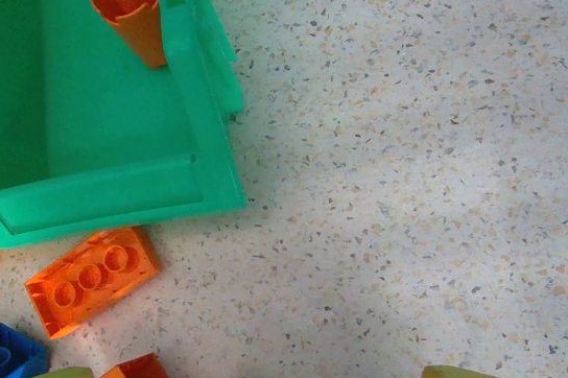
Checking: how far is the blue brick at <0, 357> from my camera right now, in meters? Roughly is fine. 0.19 m.
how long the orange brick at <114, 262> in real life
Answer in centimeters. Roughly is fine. 7 cm.
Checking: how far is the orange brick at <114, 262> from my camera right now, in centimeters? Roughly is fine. 20 cm.
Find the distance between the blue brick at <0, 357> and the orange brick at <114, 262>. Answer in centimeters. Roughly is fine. 7 cm.
